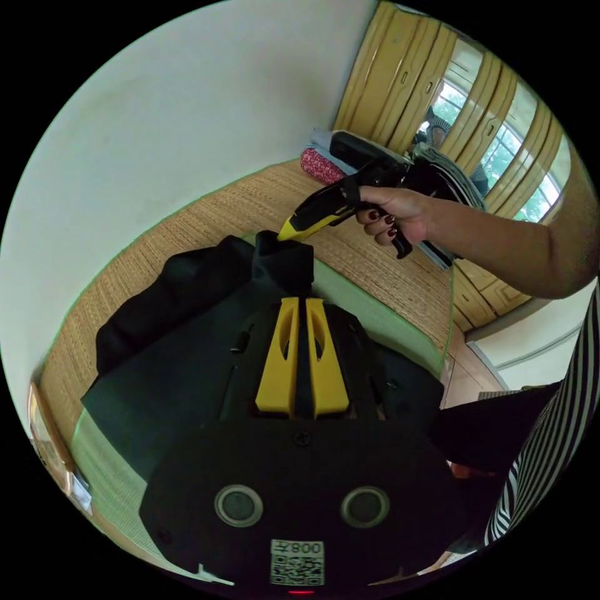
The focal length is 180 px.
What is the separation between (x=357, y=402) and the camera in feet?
0.198

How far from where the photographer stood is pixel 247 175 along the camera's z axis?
0.735 meters

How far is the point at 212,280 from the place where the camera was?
1.192 feet

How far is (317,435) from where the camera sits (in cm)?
4.6

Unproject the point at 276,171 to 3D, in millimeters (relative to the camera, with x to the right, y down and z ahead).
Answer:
(-126, -687, 795)

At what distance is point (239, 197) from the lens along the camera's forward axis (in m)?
0.644

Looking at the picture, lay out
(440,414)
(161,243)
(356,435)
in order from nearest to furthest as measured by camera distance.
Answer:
(356,435) → (440,414) → (161,243)

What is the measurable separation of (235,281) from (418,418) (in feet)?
1.907

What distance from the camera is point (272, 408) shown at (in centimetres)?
6.0

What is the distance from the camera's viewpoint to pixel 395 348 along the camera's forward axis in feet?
1.491

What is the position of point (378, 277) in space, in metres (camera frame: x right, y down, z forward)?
(0.270, -0.080, 0.571)

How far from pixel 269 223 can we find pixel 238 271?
29.8cm

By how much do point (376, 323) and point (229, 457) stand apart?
0.510 m

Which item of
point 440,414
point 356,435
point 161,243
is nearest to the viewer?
point 356,435

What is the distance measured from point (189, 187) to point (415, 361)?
1009 millimetres

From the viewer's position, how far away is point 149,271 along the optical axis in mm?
420

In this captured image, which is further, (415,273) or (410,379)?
(415,273)

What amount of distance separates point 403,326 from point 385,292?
12.7 centimetres

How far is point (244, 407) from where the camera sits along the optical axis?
0.195 feet

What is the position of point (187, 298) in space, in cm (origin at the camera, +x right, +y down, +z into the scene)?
(-24.4, -0.6, 33.7)

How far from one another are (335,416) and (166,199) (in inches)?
30.91

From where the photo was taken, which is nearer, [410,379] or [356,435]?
[356,435]
